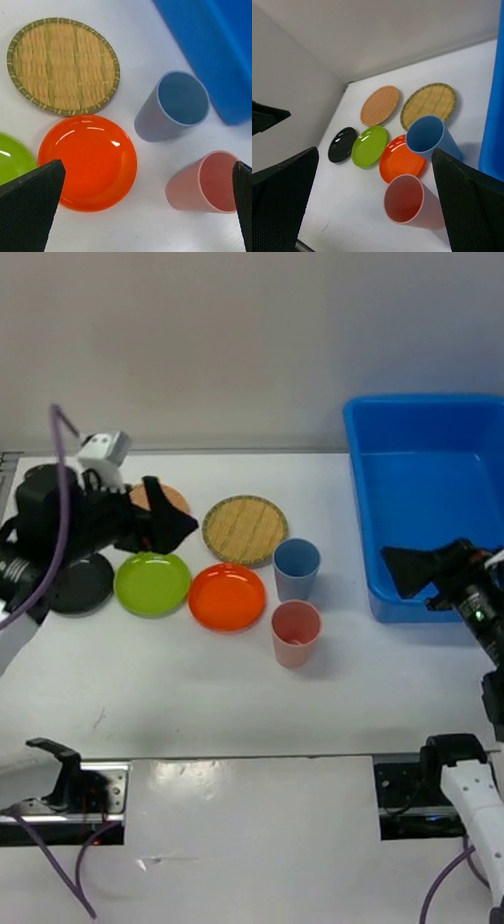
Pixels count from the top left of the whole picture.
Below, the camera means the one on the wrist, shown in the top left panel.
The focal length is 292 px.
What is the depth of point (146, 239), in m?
0.457
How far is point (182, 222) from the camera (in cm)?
49.2
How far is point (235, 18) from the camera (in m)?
0.711
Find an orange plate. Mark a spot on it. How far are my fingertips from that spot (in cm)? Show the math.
Where the fingertips would meet: at (145, 165), depth ≈ 14.9 cm
Orange plate: at (87, 163), depth ≈ 44.9 cm
Ahead = object depth - fingertip depth = 44.9 - 14.9 = 30.0 cm
Right of the fingertips ≈ -10.2 cm
Down from the fingertips ≈ 3.1 cm
Total distance = √(ahead² + right² + down²) = √(30.0² + (-10.2)² + 3.1²) = 31.8 cm
